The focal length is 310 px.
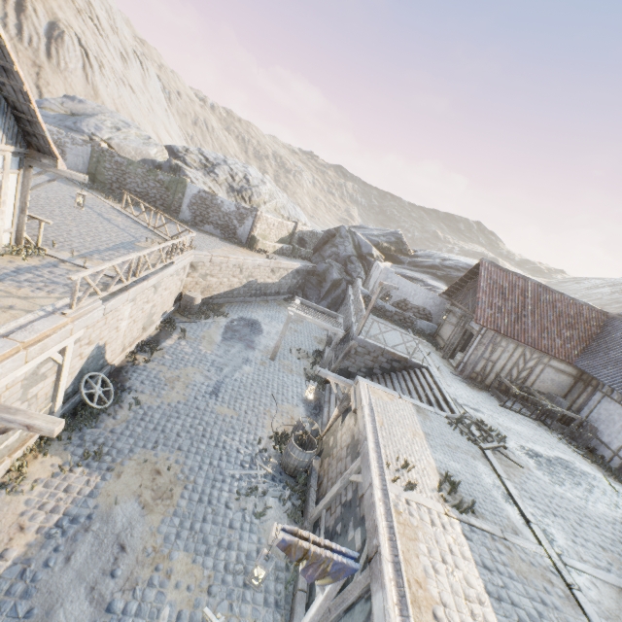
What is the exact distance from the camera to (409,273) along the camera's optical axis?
31.7 meters

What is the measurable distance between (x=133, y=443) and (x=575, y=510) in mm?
12984

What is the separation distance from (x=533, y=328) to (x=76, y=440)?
768 inches

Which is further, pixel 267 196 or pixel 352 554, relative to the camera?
pixel 267 196

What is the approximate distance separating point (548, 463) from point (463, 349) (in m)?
11.2

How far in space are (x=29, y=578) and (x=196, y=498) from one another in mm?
3381

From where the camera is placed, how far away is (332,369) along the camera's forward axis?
16.4 metres

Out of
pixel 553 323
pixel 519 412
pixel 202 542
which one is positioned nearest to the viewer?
pixel 202 542

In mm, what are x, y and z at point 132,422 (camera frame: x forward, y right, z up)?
(9773, -5604, -3497)

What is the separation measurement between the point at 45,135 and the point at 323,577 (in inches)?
484

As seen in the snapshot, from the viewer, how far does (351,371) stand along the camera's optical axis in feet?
53.6

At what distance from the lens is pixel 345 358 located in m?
16.1

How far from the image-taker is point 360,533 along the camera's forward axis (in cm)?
652

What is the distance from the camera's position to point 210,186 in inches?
1098

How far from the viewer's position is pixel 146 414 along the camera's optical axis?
1026 centimetres

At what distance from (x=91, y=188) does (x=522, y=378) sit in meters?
30.1

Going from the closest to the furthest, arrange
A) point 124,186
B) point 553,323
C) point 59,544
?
1. point 59,544
2. point 553,323
3. point 124,186

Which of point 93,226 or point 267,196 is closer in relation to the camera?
point 93,226

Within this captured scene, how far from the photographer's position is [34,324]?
22.7 ft

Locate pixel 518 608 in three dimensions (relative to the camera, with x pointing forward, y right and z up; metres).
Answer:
(5.39, 3.60, -5.17)

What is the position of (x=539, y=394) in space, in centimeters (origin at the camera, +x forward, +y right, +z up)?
(1548, 1139, -414)

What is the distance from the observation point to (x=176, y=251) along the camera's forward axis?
14.9 metres

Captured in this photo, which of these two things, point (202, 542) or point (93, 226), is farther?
point (93, 226)
